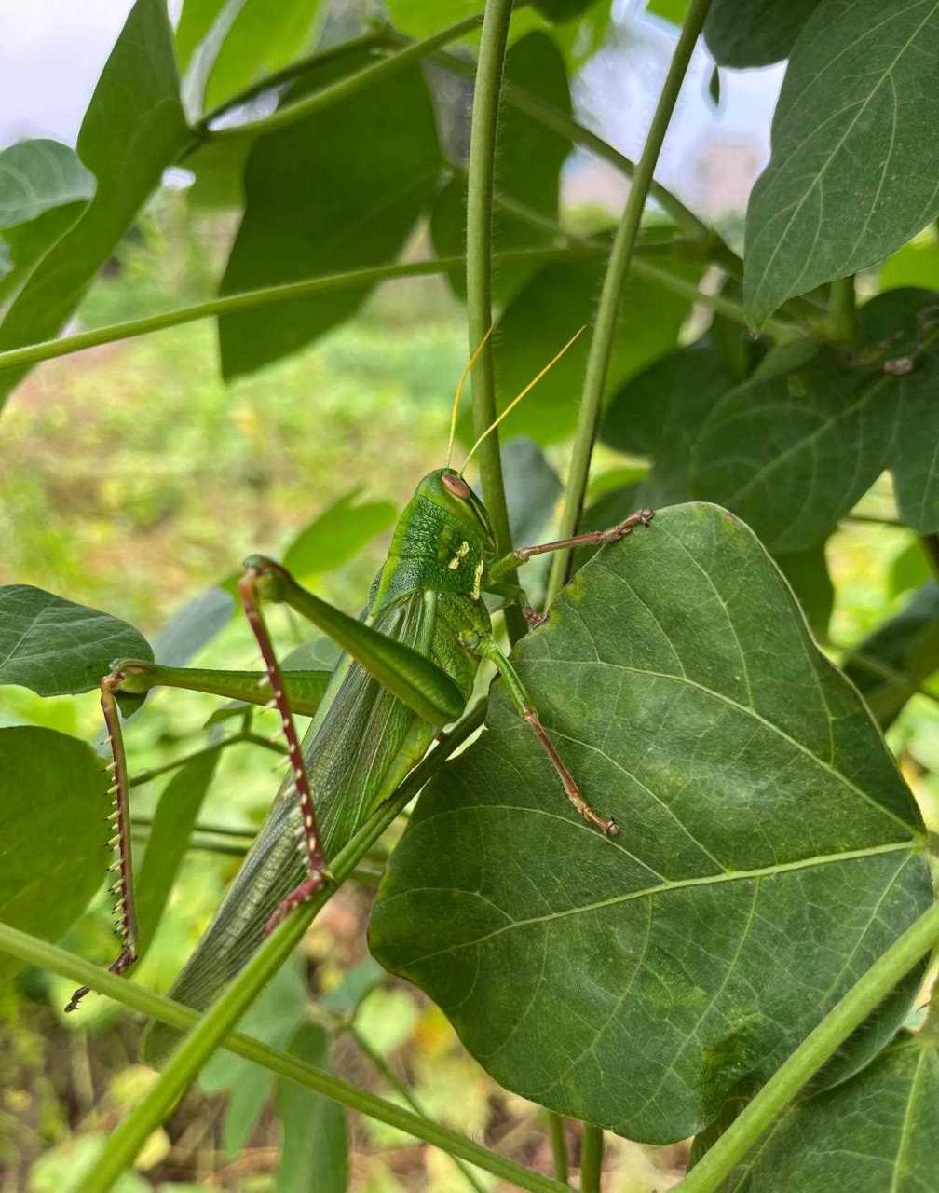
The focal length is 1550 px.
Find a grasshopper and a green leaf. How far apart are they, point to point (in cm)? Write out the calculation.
Grasshopper: pixel (352, 706), depth ≈ 15.3 cm
Green leaf: pixel (690, 853), depth ≈ 13.0 cm
Offset across the image ≈ 3.2 cm
Depth offset = 15.3 - 13.0 = 2.3 cm
Straight-line distance = √(offset across the image² + depth offset²) = √(3.2² + 2.3²) = 3.9 cm
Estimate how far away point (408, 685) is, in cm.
14.8
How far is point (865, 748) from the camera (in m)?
0.128
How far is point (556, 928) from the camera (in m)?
0.131
